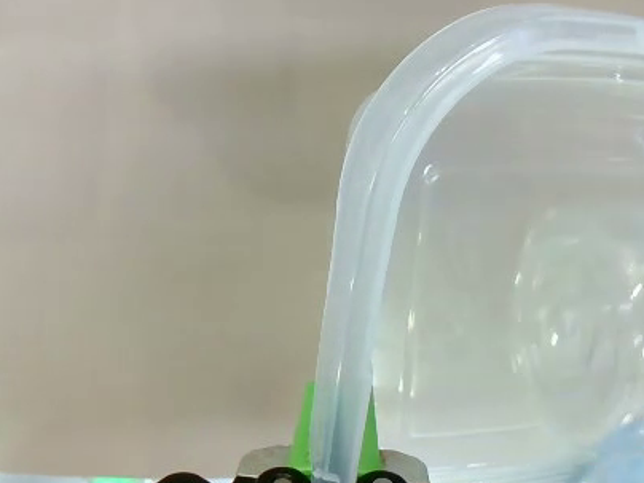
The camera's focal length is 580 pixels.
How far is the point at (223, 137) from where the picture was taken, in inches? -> It's 12.7 in away.
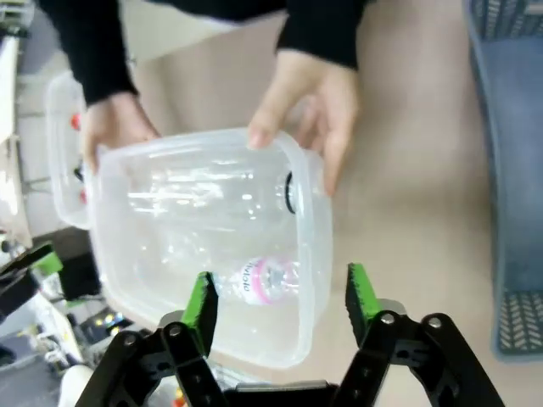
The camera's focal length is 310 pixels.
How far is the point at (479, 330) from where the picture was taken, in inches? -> It's 12.1 in away.
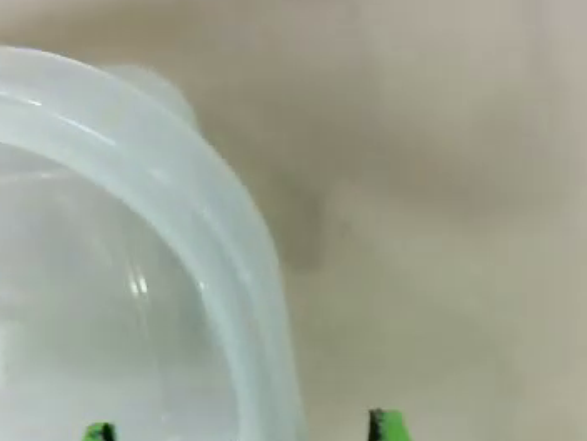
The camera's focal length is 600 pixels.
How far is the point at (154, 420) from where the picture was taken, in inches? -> It's 7.9 in away.
